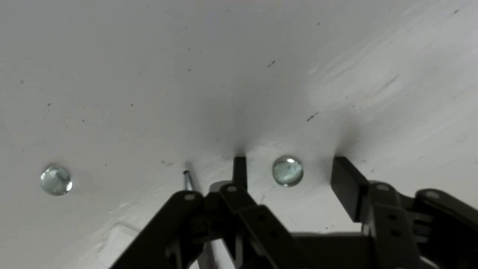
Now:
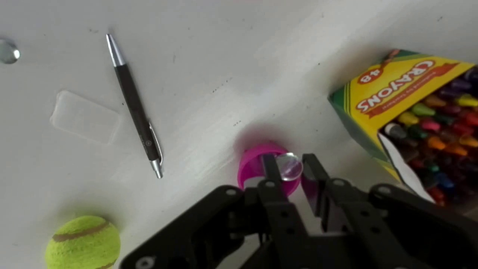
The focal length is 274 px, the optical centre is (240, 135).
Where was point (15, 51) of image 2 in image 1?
[68, 183]
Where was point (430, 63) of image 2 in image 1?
out of view
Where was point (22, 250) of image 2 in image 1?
out of view
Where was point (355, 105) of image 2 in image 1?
out of view
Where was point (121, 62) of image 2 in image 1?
hidden
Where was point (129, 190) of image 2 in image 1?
out of view
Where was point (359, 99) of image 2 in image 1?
out of view
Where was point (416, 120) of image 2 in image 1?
out of view
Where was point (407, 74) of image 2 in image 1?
out of view
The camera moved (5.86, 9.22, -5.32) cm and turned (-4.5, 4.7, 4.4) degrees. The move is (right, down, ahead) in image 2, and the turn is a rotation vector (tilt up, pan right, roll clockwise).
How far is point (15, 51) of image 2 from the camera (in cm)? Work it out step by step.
Match in image 1: (68, 183)
Lens distortion: small
Without the rotation = (68, 183) rotated by (4.5, -4.7, -4.4) degrees = (41, 178)
Shift in y = 178 - 51 = 127 px
Pixels from centre = 178 - 135 = 43 px
Depth = (focal length * move down - pixels from centre * move ahead) / shift = (274 * 9.22 - 43 * (-5.32)) / 127 = (2526.28 - (-228.76)) / 127 = 2755.04 / 127 = 21.7 cm
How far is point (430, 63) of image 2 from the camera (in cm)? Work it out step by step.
Match in image 1: out of view, so can't triangulate
Estimated depth ≈ 20.0 cm
